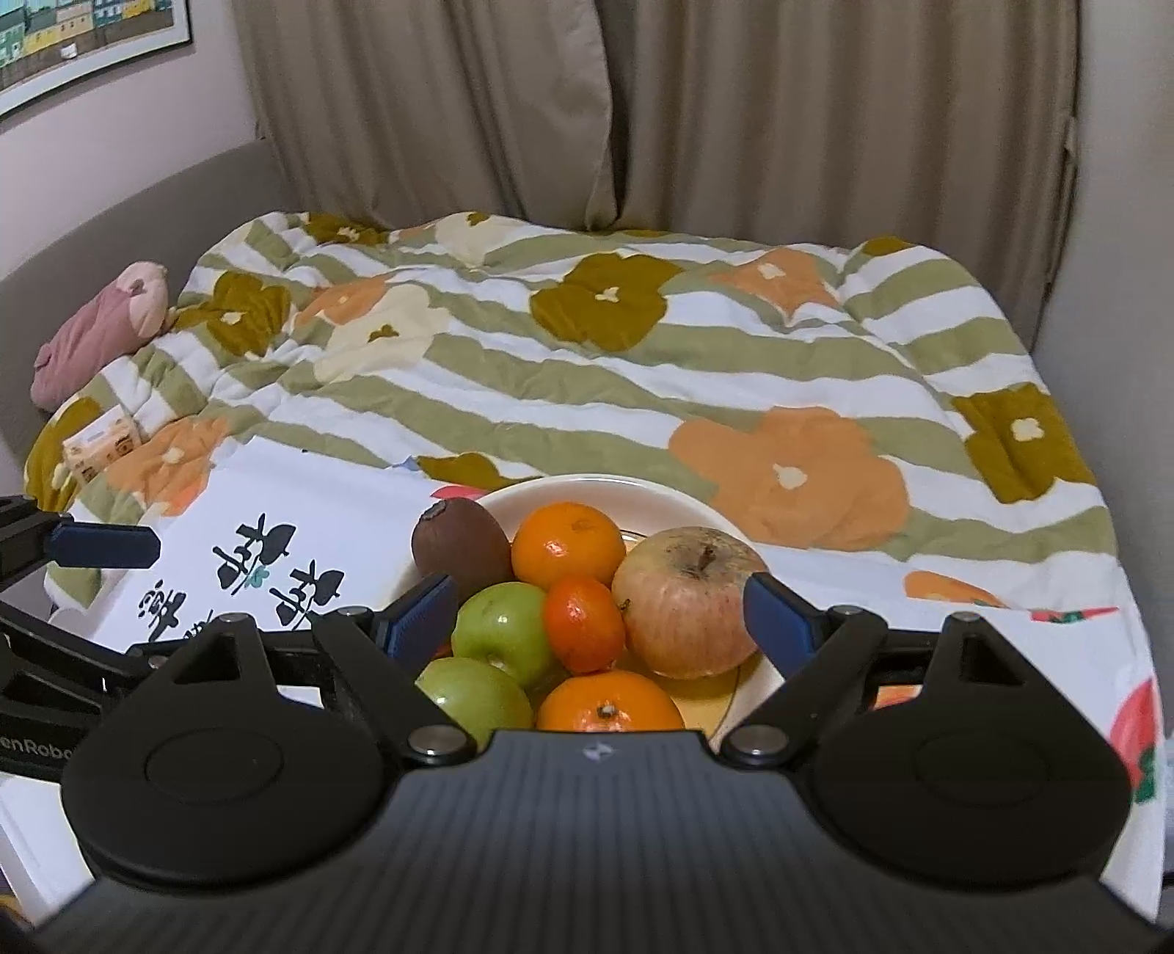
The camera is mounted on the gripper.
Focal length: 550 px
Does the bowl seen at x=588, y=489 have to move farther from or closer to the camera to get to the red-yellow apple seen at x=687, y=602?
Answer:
closer
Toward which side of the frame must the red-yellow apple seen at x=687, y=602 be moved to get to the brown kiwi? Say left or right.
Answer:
left
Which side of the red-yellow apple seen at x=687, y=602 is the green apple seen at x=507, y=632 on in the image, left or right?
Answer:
left
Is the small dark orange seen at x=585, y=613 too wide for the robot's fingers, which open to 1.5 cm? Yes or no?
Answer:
yes
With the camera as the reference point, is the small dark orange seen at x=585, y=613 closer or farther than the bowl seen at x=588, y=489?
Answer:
closer
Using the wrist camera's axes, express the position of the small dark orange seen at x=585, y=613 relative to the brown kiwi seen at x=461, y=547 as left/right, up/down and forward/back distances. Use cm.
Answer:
6.3 right, 1.7 down, 5.2 back
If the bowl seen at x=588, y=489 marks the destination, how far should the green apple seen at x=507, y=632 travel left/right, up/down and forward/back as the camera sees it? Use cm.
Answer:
3.3 right, 5.6 up, 9.5 forward
